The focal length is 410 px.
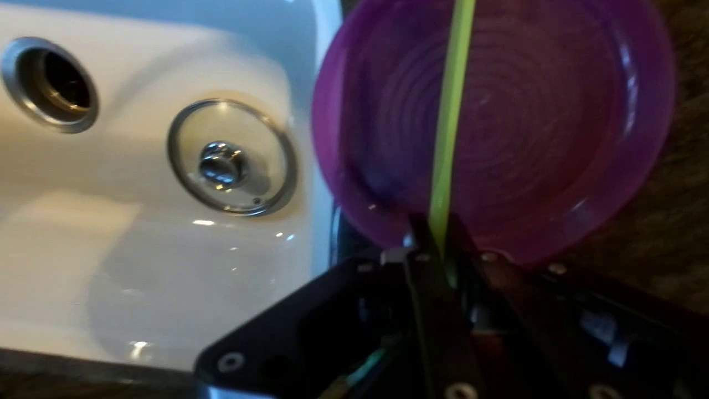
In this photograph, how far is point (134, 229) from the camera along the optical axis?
1.825 feet

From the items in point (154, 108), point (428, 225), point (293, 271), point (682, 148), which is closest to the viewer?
point (428, 225)

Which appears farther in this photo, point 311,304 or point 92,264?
point 92,264

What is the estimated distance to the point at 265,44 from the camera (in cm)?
43.6

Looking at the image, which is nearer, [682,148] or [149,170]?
[682,148]

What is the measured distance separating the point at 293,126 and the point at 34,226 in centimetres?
38.7

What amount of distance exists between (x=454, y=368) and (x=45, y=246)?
62.3cm

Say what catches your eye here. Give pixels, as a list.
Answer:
- yellow knife [450, 111]
- purple plate [645, 106]

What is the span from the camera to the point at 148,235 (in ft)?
1.814

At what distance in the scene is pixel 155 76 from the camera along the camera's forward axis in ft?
1.529

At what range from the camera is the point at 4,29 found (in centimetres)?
44.9

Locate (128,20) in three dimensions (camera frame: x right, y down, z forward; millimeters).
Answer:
(-245, -193, 434)

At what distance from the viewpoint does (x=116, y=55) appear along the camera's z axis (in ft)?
1.497

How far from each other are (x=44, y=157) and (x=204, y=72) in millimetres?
262

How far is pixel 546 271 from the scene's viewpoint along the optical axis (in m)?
0.122

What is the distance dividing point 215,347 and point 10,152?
0.616 meters

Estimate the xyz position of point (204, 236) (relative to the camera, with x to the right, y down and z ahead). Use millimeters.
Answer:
(-211, 49, 557)

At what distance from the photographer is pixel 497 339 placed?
97 mm
